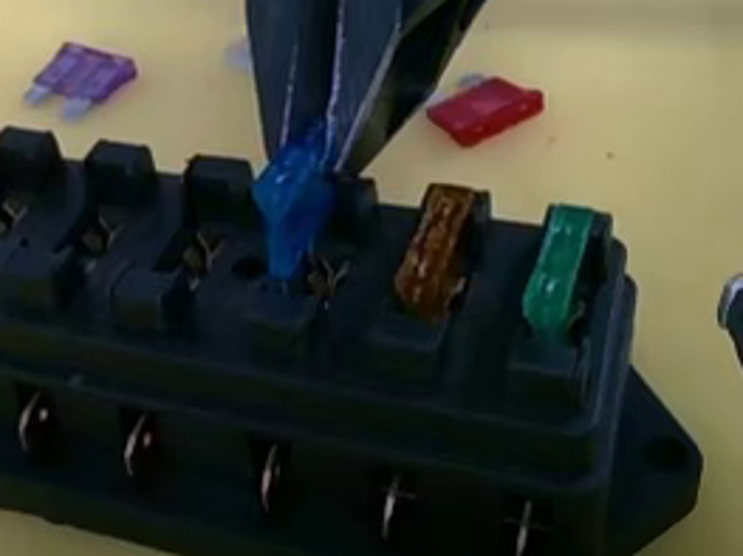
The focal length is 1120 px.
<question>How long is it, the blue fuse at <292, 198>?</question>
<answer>About 17 mm.</answer>
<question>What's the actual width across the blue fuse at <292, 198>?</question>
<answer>I'd say 10 mm.</answer>
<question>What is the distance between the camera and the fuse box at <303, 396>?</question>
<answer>131 mm or so.</answer>
